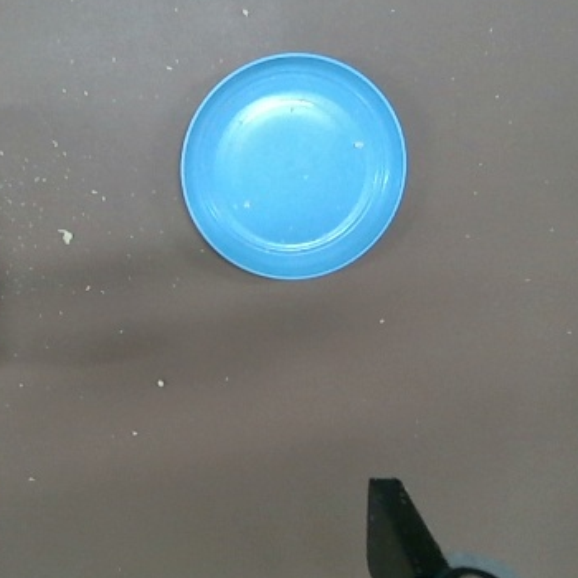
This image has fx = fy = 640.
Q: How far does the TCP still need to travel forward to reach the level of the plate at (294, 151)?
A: For the fingertips to be even with the plate at (294, 151), the arm must advance 42.2 centimeters.
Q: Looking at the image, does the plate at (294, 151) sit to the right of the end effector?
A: yes
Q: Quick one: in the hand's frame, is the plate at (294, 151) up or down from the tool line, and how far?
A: The TCP, moving up or down in the end effector's frame to center on the plate at (294, 151), needs to go 11.4 centimeters up.
